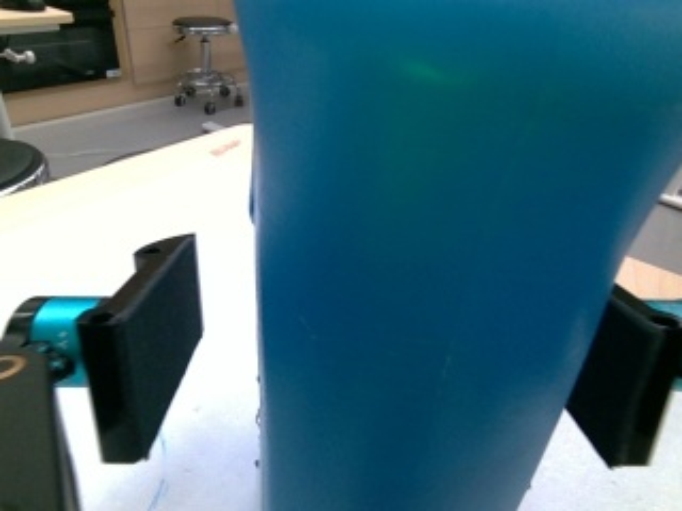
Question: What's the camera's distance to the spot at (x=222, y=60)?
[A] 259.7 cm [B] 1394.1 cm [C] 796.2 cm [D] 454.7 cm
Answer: [A]

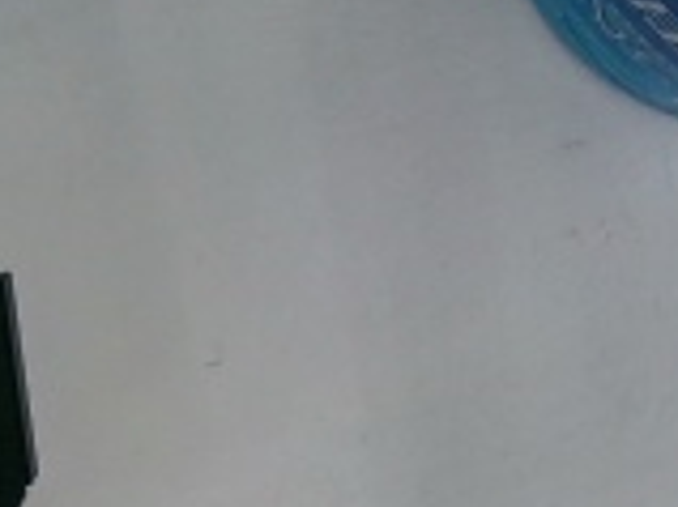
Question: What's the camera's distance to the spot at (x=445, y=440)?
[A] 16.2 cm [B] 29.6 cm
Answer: [B]

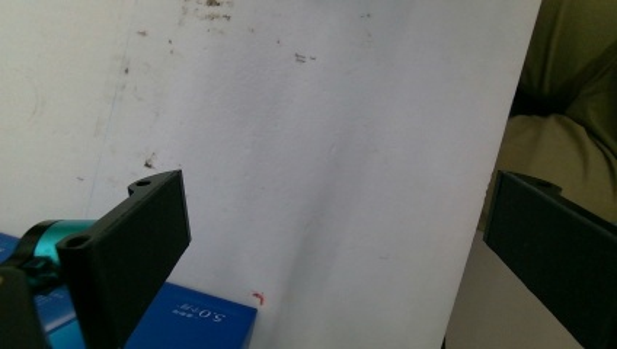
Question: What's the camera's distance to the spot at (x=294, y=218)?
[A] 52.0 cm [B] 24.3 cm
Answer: [B]

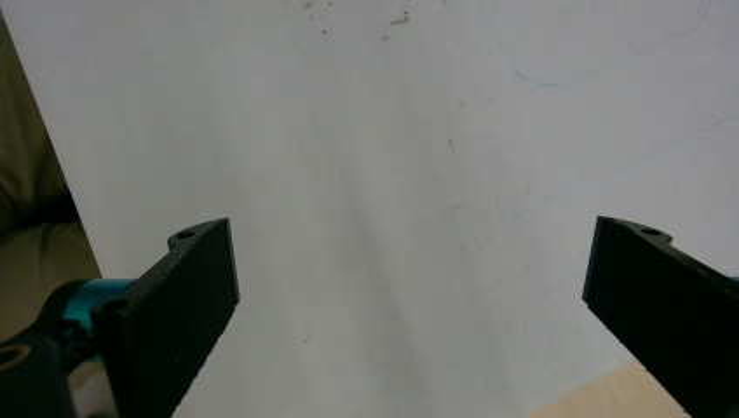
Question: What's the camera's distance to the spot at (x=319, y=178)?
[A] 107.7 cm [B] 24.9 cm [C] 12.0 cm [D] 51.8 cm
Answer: [B]

